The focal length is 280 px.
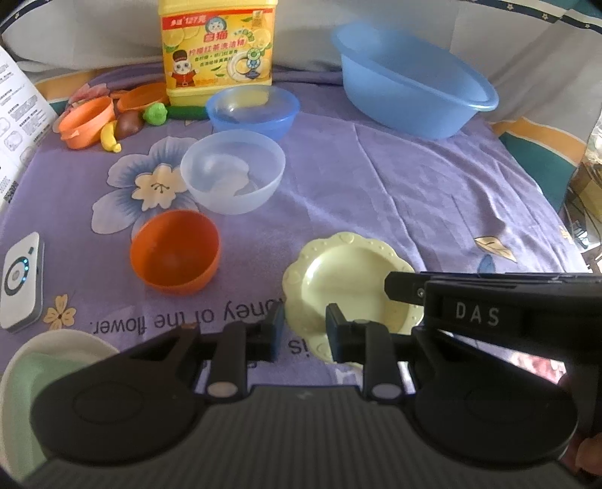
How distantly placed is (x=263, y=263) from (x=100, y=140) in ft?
0.989

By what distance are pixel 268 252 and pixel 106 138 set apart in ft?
0.881

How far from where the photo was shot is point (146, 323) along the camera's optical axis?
0.567 feet

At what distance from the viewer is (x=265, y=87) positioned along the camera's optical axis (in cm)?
31.2

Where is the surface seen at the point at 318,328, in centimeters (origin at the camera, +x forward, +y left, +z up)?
(15.9, -0.9, -5.2)

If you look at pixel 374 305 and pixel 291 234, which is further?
pixel 291 234

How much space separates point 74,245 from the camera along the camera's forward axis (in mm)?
201

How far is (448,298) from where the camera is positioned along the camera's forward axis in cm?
9.6

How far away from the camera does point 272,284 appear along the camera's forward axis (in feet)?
0.670

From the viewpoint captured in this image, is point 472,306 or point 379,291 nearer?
point 472,306

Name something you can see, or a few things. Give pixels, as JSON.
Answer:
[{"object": "clear bowl", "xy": [233, 171]}]

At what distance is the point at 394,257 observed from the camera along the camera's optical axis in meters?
0.187

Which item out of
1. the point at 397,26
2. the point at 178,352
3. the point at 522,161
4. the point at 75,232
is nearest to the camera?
the point at 178,352

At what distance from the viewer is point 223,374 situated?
6.7cm

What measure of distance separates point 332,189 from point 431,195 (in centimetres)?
11.4

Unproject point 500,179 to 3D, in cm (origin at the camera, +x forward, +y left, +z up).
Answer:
(33.2, -29.4, 9.1)

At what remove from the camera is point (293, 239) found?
9.12 inches

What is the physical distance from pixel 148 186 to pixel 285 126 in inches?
6.17
